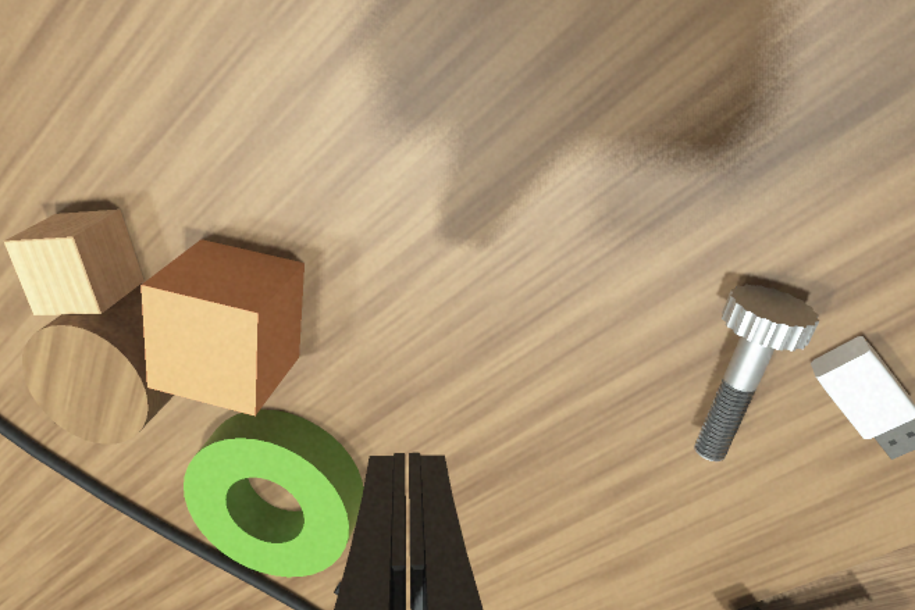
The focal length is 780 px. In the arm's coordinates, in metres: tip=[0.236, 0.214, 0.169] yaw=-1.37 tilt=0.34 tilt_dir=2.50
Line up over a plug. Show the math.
Plug: pixel (868, 395)
Where the gripper would land: (493, 267)
Gap right in the picture ≈ 0.111 m
Gap up in the picture ≈ -0.024 m
Picture right, in the arm's axes = (cos(yaw), sin(yaw)) = (cos(-1.37), sin(-1.37)) = (0.199, -0.980)
Picture up, in the arm's axes = (-sin(yaw), cos(yaw)) = (0.980, 0.199)
Move = gap right · picture right + gap up · picture up = 0.111 · (0.199, -0.980) + (-0.024) · (0.980, 0.199) = (-0.001, -0.114) m
Target = tip + move = (0.236, 0.214) + (-0.001, -0.114) = (0.235, 0.100) m
Length of the move = √((-0.001)² + (-0.114)²) = 0.114 m
Lined up to begin with (within 0.02 m)? 0.114 ≥ 0.02, so no
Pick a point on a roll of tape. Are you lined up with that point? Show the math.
Roll of tape: pixel (259, 521)
Where the gripper would land: (493, 267)
Gap right in the picture ≈ -0.088 m
Gap up in the picture ≈ -0.115 m
Picture right, in the arm's axes = (cos(yaw), sin(yaw)) = (cos(-1.37), sin(-1.37)) = (0.199, -0.980)
Picture up, in the arm's axes = (-sin(yaw), cos(yaw)) = (0.980, 0.199)
Move = gap right · picture right + gap up · picture up = -0.088 · (0.199, -0.980) + (-0.115) · (0.980, 0.199) = (-0.130, 0.063) m
Target = tip + move = (0.236, 0.214) + (-0.130, 0.063) = (0.106, 0.277) m
Length of the move = √((-0.130)² + 0.063²) = 0.144 m
Lined up (within 0.02 m)? 0.144 ≥ 0.02, so no
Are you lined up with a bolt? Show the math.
Bolt: pixel (761, 334)
Where the gripper would land: (493, 267)
Gap right in the picture ≈ 0.076 m
Gap up in the picture ≈ -0.002 m
Picture right, in the arm's axes = (cos(yaw), sin(yaw)) = (cos(-1.37), sin(-1.37)) = (0.199, -0.980)
Picture up, in the arm's axes = (-sin(yaw), cos(yaw)) = (0.980, 0.199)
Move = gap right · picture right + gap up · picture up = 0.076 · (0.199, -0.980) + (-0.002) · (0.980, 0.199) = (0.013, -0.075) m
Target = tip + move = (0.236, 0.214) + (0.013, -0.075) = (0.249, 0.139) m
Length of the move = √(0.013² + (-0.075)²) = 0.076 m
Lined up (within 0.02 m)? 0.076 ≥ 0.02, so no
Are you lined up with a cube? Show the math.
Cube: pixel (223, 325)
Where the gripper would land: (493, 267)
Gap right in the picture ≈ -0.076 m
Gap up in the picture ≈ -0.011 m
Picture right, in the arm's axes = (cos(yaw), sin(yaw)) = (cos(-1.37), sin(-1.37)) = (0.199, -0.980)
Picture up, in the arm's axes = (-sin(yaw), cos(yaw)) = (0.980, 0.199)
Move = gap right · picture right + gap up · picture up = -0.076 · (0.199, -0.980) + (-0.011) · (0.980, 0.199) = (-0.026, 0.072) m
Target = tip + move = (0.236, 0.214) + (-0.026, 0.072) = (0.210, 0.286) m
Length of the move = √((-0.026)² + 0.072²) = 0.077 m
Lined up (within 0.02 m)? 0.077 ≥ 0.02, so no
